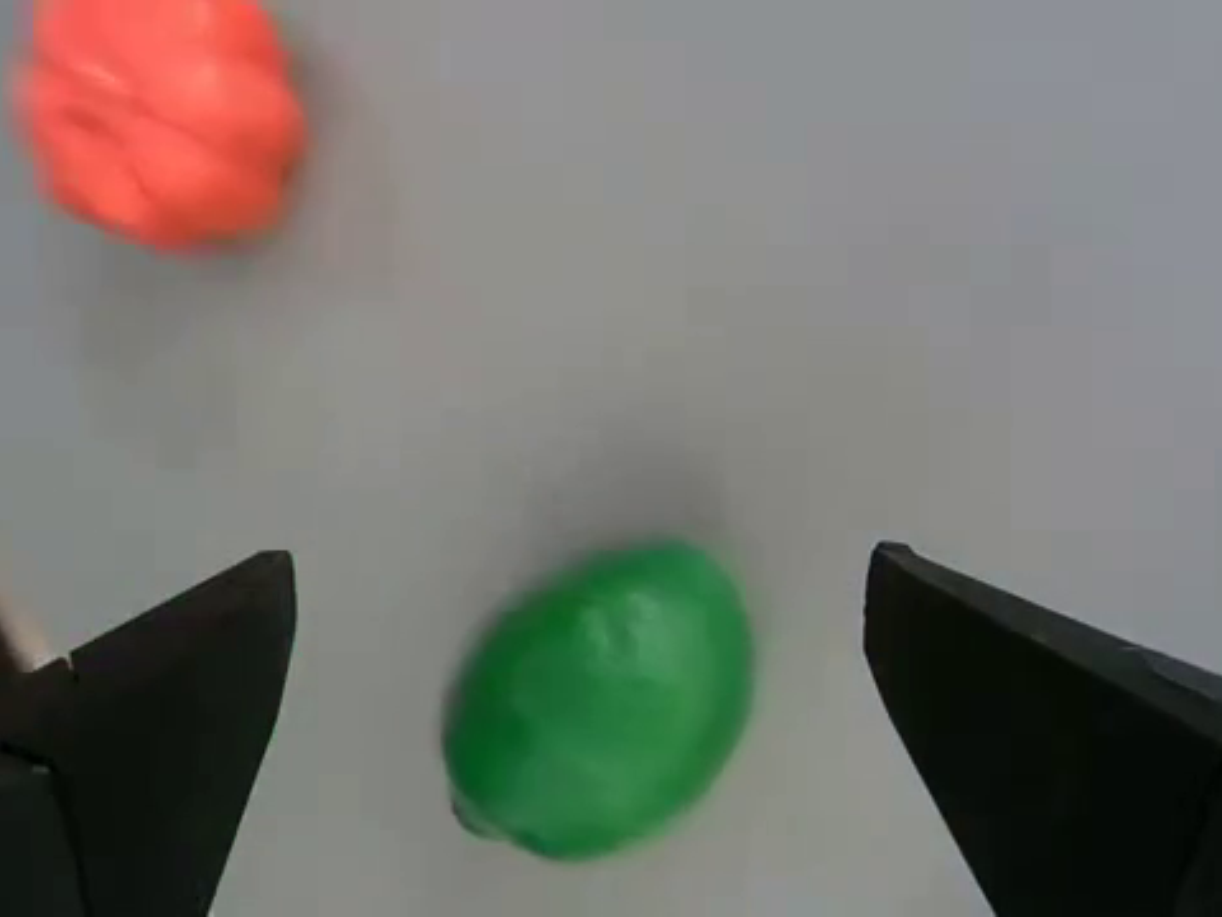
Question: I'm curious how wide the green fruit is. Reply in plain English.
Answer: I'd say 7.6cm.

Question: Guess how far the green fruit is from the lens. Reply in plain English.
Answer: It's about 18.8cm away.

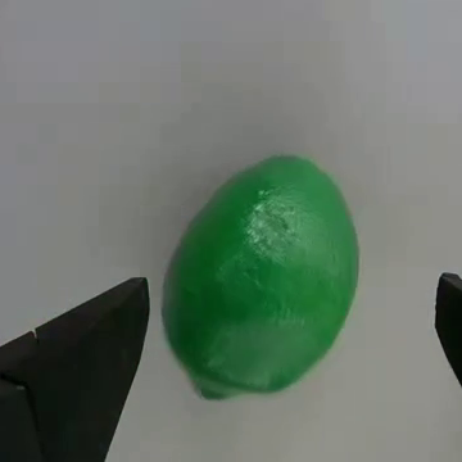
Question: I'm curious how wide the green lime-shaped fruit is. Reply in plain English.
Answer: I'd say 8.3cm.

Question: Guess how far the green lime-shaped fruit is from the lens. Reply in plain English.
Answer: It's about 13.5cm away.

